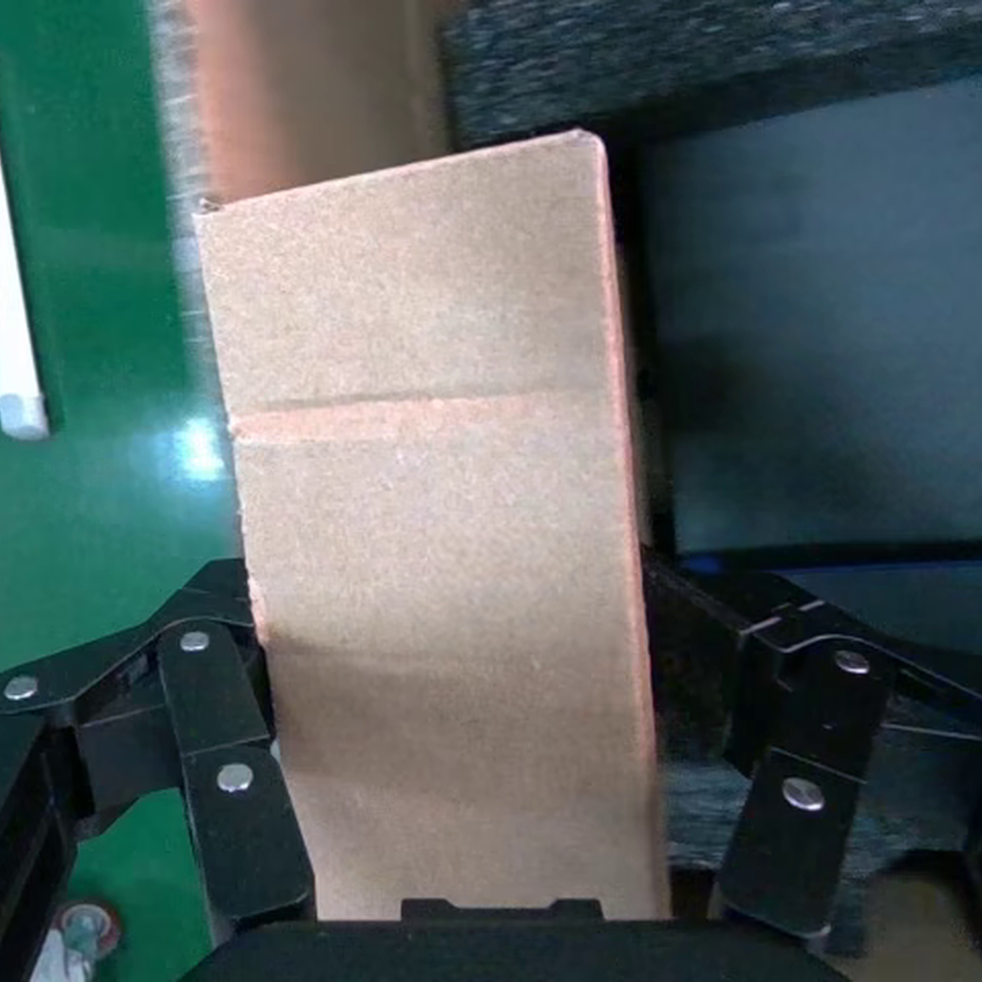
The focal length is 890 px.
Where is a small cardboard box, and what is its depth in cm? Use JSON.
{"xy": [432, 534], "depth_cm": 12.1}
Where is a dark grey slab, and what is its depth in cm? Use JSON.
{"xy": [905, 307], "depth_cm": 32.9}
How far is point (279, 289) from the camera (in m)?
0.12
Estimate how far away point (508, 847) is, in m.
0.13
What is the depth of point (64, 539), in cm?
125.0
